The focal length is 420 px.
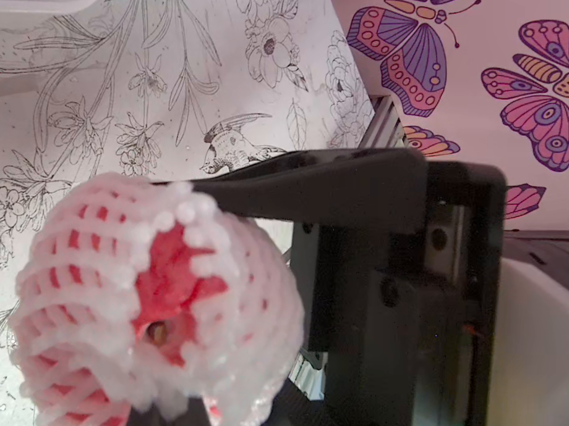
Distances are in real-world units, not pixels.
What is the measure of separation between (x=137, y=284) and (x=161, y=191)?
0.071 ft

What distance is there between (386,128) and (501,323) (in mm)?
583

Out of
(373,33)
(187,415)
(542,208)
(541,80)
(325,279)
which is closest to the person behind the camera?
(187,415)

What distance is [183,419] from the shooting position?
0.080 m

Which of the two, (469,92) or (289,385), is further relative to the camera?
(469,92)

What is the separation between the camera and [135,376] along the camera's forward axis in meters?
0.085

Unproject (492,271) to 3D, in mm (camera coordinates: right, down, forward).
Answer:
(54, 14, 136)

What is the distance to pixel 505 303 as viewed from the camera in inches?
5.29

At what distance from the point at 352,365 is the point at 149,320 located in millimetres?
79

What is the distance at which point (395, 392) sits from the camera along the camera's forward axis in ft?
0.439

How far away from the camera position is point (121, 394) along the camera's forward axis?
0.086m

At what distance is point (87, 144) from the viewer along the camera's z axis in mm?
272

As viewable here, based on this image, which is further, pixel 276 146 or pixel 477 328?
pixel 276 146

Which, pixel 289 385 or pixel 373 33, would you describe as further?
pixel 373 33

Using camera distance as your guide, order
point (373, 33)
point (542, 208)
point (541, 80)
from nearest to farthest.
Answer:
point (541, 80)
point (373, 33)
point (542, 208)

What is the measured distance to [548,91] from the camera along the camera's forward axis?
613 mm

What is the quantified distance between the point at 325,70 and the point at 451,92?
0.210m

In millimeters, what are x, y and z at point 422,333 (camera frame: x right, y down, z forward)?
(34, 29, 128)

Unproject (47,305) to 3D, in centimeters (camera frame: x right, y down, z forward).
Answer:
(-5.5, 2.1, 8.9)

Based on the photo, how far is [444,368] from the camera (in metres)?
0.133

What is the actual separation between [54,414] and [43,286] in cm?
2.8

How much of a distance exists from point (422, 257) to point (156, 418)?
9.0cm

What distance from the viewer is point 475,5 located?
572mm
